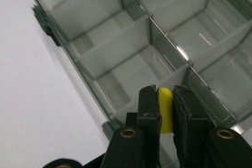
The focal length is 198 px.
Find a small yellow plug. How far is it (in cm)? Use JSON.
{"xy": [165, 110], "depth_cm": 9.4}
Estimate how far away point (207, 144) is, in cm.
6.8
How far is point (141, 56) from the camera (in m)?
0.179
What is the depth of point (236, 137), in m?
0.065
